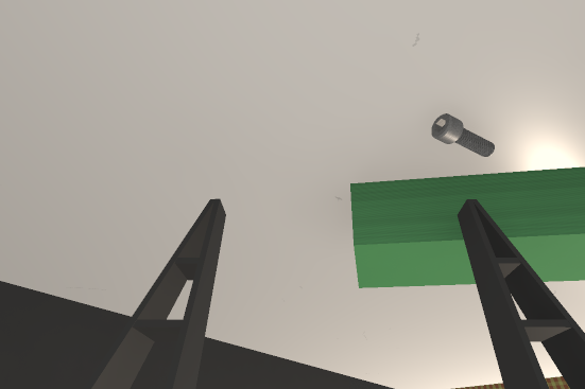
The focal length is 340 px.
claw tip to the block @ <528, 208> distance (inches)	2.8
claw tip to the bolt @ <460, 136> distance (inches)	1.9
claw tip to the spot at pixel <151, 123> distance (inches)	3.0
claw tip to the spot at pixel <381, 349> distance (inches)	11.2
